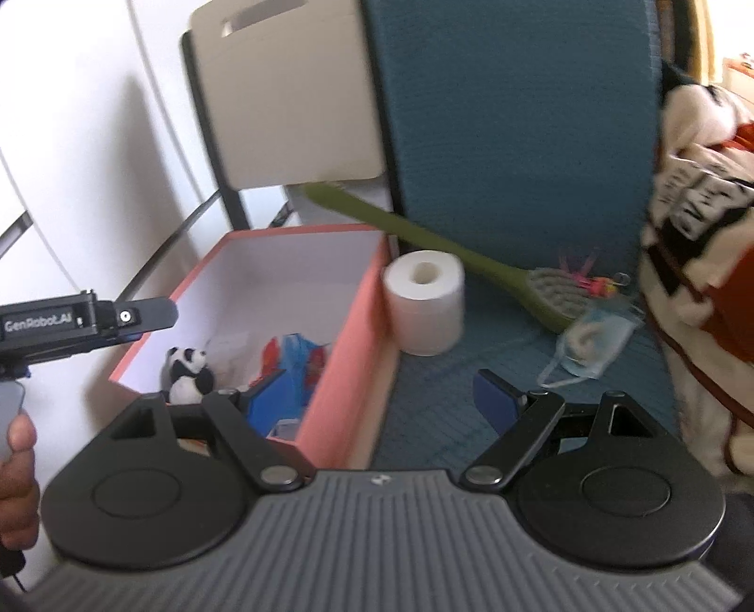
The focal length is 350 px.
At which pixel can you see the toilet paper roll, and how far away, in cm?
(x=424, y=301), 39.1 cm
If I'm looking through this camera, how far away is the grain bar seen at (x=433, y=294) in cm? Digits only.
Can't see any grain bar
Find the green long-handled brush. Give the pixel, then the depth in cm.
(x=481, y=271), 44.8 cm
